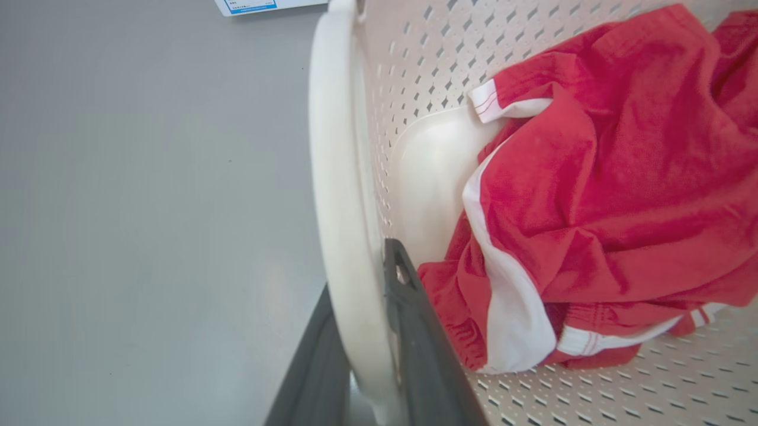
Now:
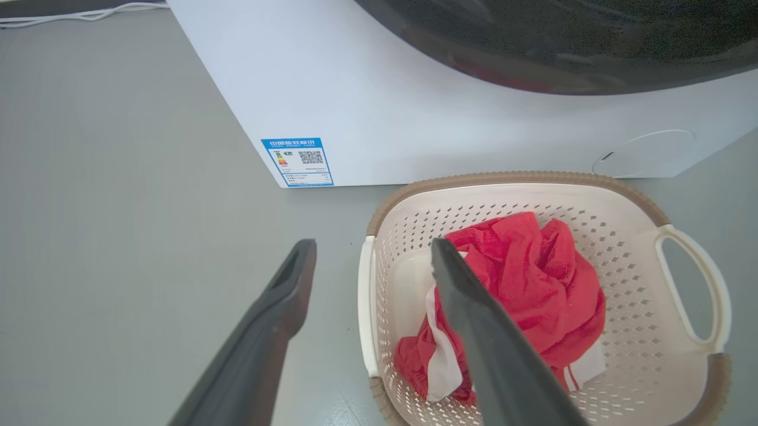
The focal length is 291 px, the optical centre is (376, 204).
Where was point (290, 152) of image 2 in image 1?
out of view
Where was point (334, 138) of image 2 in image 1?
out of view
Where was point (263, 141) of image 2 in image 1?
out of view
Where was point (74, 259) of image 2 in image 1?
out of view
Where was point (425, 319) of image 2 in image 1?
[462, 231]
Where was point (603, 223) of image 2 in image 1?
out of view
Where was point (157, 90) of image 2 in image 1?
out of view
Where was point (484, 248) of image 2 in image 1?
[574, 93]
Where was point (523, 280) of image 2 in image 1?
[668, 145]
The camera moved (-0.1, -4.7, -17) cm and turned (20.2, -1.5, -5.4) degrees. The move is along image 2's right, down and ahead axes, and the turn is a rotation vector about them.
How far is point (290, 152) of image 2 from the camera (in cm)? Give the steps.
In image 1: out of view, so can't triangulate
Depth by eye: about 37.6 cm
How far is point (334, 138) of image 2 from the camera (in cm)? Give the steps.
In image 1: out of view, so can't triangulate
Depth by eye: about 34.9 cm
